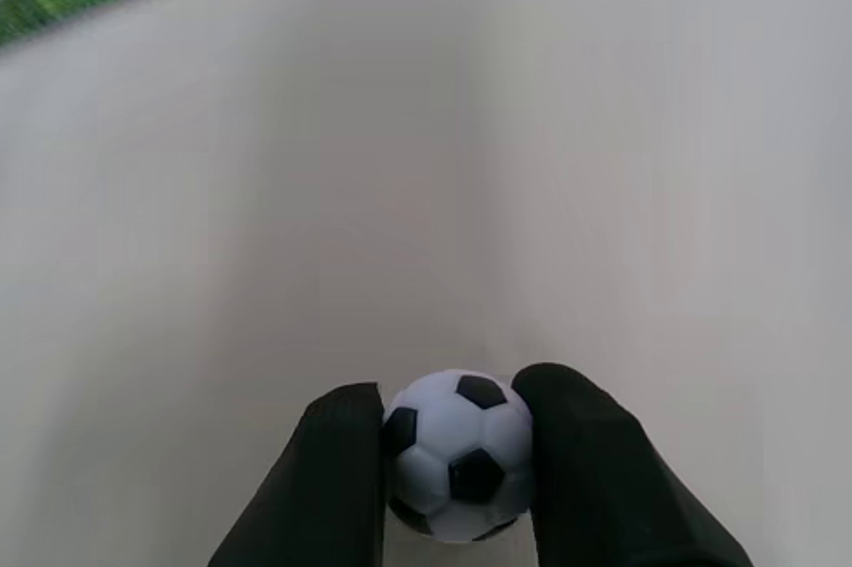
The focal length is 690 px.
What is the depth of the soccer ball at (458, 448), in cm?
8.8
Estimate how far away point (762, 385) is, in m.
0.115
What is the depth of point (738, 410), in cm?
11.3
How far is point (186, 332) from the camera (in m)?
0.120
